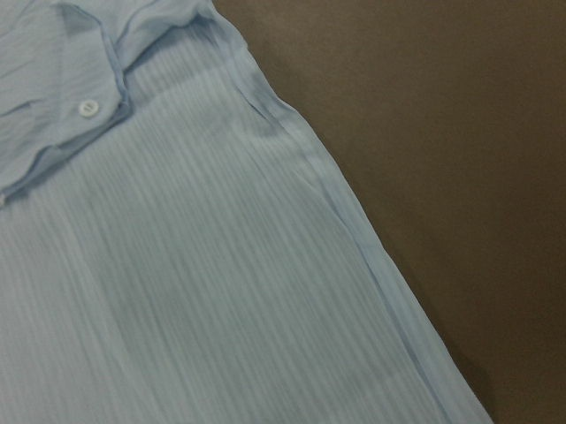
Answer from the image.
Q: I need to know: is the spot at (159, 294) over 0.5 meters from the camera?
A: no
Q: What is the distance between the spot at (248, 205) and the spot at (497, 193), measured point to point? Round it.
A: ~0.13 meters
Q: How far does the camera sit from the spot at (59, 379)? Round it.
A: ~0.23 meters
Q: Say the depth of the spot at (248, 205). Round it.
A: ~0.23 meters
Q: how far apart the spot at (133, 282) and the spot at (309, 190)
Round it.
A: ~0.11 meters
